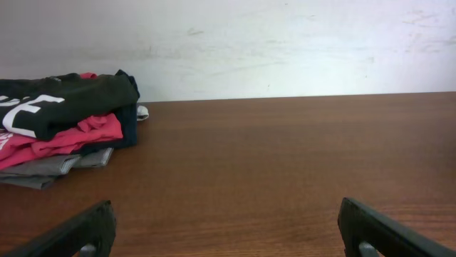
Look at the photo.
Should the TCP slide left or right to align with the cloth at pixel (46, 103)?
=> left
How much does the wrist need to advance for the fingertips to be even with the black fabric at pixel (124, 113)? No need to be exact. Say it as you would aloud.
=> thirty-four centimetres
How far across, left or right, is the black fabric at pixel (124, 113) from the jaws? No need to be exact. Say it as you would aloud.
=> left: twenty centimetres
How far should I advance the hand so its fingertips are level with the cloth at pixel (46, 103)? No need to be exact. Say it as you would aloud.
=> twenty-five centimetres
